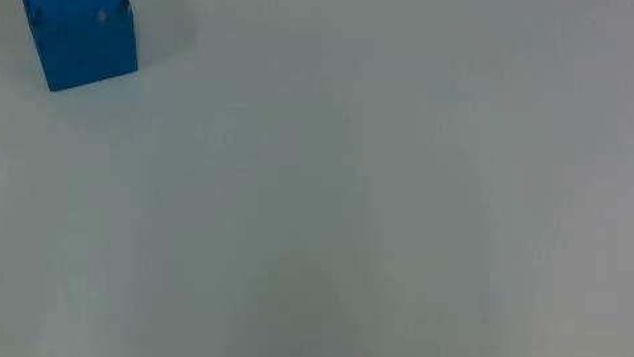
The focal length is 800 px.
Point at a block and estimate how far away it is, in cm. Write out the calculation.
Pixel: (75, 15)
Edge pixels: (31, 27), (129, 0)
Size in pixels = √((129 − 31)² + (27 − 0)²) = 102 px
Real size ≈ 4.9 cm
Depth = focal length × real size ÷ size in pixels = 800 × 4.9 ÷ 102 = 38.4 cm
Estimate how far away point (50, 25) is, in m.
0.39
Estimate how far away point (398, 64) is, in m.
0.44
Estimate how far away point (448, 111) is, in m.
0.43
